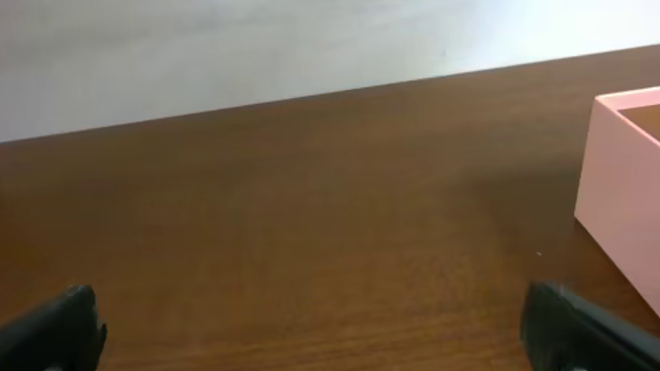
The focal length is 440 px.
Q: Determine the axial distance between the fingertips and the box @ x=656, y=231.
A: 0.131 m
Q: What lateral offset separates the box @ x=656, y=231 from the gripper's fingertips?
A: Right 0.191 m
